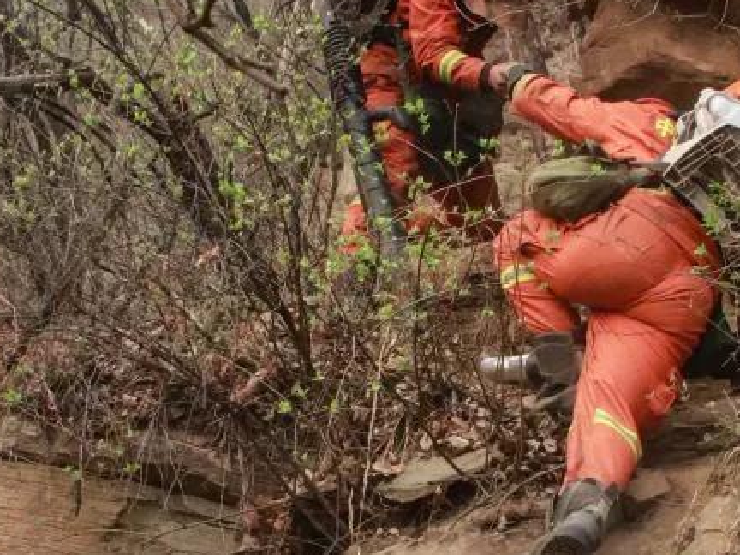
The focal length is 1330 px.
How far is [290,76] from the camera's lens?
5973mm

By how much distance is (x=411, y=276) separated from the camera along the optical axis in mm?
5745

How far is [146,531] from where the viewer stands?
246 inches

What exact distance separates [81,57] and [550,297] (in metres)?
3.02

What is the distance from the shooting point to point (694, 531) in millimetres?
4927

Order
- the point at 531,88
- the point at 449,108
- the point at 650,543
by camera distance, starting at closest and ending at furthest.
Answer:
the point at 650,543 < the point at 531,88 < the point at 449,108

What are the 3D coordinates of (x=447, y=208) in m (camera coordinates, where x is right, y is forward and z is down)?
(0.41, 6.93, -0.36)

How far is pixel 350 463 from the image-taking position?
5.94 m

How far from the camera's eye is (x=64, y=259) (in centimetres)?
612

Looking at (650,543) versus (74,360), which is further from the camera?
(74,360)

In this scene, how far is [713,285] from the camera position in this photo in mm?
5136

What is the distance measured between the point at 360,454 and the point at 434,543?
67 cm

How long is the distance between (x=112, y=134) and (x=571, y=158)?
2333mm

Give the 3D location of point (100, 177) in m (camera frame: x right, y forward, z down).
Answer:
(-1.28, 6.36, -0.48)

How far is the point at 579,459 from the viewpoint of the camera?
482 cm

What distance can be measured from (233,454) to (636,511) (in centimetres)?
191

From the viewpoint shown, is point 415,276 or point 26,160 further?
point 26,160

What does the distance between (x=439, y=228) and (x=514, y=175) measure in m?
1.78

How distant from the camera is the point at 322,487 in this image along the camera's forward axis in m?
5.96

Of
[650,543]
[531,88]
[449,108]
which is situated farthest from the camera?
[449,108]

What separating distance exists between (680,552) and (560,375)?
888 mm

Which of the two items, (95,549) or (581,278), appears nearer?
(581,278)

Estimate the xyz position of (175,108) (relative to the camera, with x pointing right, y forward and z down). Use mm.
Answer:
(-868, 5965, -756)
